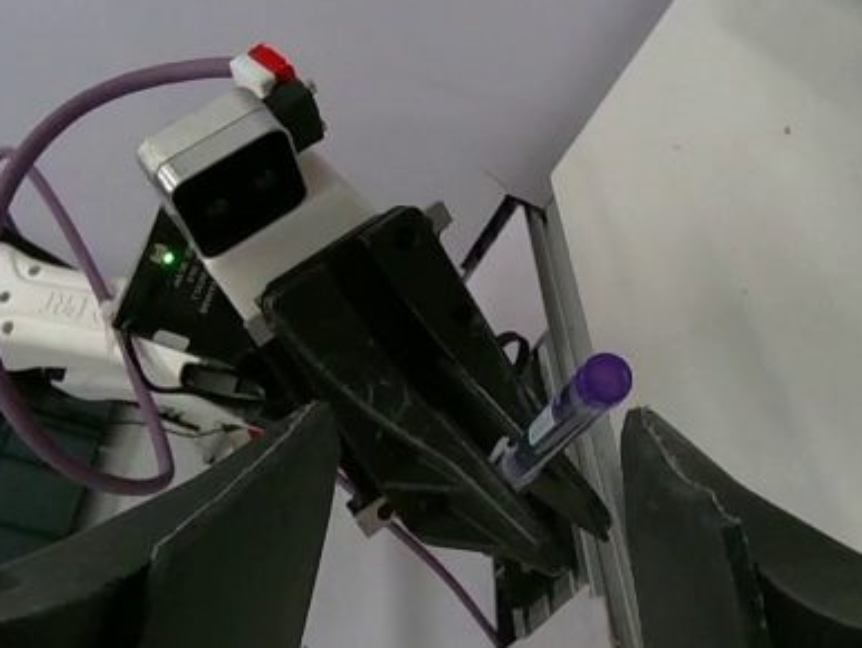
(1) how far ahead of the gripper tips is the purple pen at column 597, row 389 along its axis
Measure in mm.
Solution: Something like 6 mm.
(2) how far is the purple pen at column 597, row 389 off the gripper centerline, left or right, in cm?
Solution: Something like 2 cm to the right.
